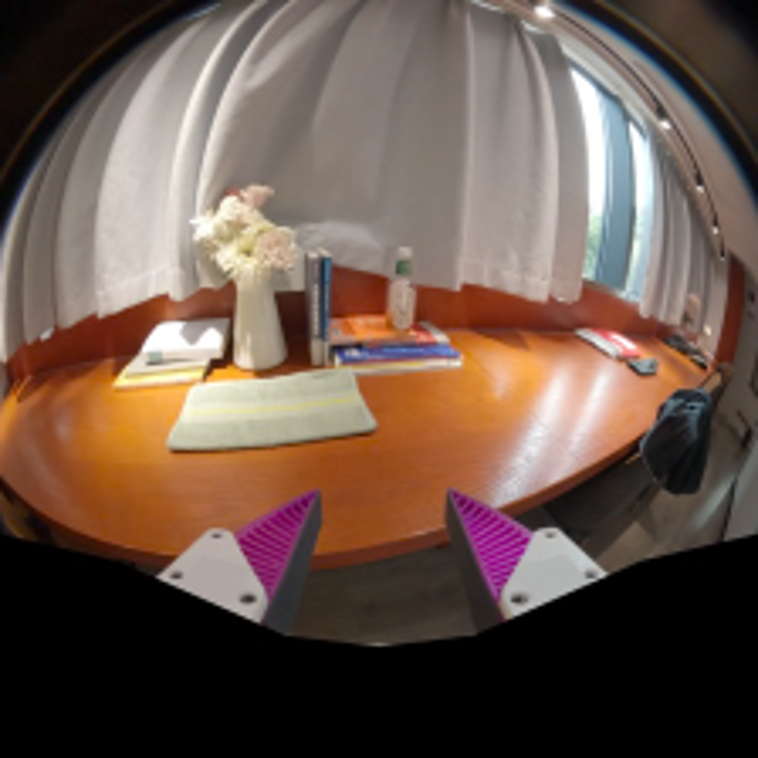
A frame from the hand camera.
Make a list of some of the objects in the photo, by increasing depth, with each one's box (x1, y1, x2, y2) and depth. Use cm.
- white flower bouquet: [190, 186, 298, 284], 46.0 cm
- folded green cloth: [169, 369, 376, 450], 51.8 cm
- white book: [122, 355, 210, 376], 54.1 cm
- upright book: [305, 250, 325, 365], 54.2 cm
- yellow book: [112, 365, 210, 389], 54.5 cm
- white vase: [233, 274, 288, 369], 59.5 cm
- white book: [139, 318, 230, 365], 60.6 cm
- clear plastic bottle: [386, 247, 416, 332], 65.6 cm
- blue book: [335, 345, 460, 365], 65.8 cm

